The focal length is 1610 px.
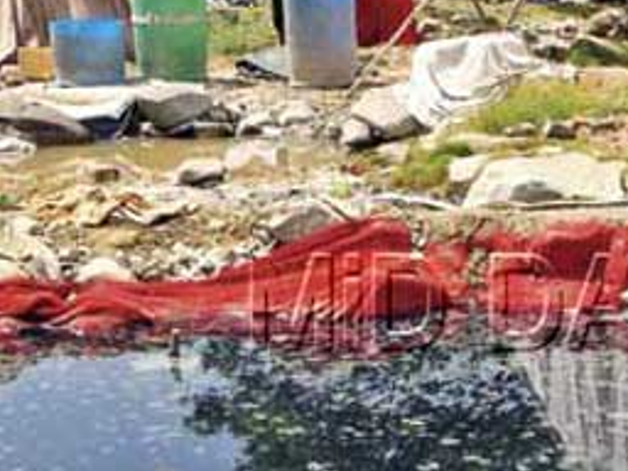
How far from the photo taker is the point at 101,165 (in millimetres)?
7347

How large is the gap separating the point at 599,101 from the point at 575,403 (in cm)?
335

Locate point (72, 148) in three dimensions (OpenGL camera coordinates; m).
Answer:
(-1.23, 0.44, -8.47)

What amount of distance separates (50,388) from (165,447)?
2.27ft

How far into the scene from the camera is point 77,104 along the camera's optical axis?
350 inches

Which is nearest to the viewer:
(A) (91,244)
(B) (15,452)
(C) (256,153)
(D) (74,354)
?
(B) (15,452)

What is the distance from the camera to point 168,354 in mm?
5229

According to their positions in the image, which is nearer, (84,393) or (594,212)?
(84,393)

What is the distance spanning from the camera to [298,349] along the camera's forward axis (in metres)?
5.26

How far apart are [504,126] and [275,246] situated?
73.9 inches

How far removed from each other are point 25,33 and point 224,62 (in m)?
1.36

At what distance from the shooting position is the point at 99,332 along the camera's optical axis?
5414 millimetres

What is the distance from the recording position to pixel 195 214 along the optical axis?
21.1ft

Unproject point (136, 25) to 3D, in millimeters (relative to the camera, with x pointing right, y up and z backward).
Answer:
(-1076, 1278, -10054)

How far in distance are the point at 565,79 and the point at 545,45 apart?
1.51 meters

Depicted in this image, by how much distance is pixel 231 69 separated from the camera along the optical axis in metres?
10.9

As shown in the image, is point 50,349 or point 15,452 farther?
point 50,349

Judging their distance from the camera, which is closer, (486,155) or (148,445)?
(148,445)

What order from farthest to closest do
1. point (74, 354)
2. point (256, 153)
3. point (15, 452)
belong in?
1. point (256, 153)
2. point (74, 354)
3. point (15, 452)

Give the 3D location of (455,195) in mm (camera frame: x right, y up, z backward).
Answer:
(580, 167, -6609)

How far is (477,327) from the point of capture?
5.41 m

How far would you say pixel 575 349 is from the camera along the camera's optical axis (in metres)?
5.16

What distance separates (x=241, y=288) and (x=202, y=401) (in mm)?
859
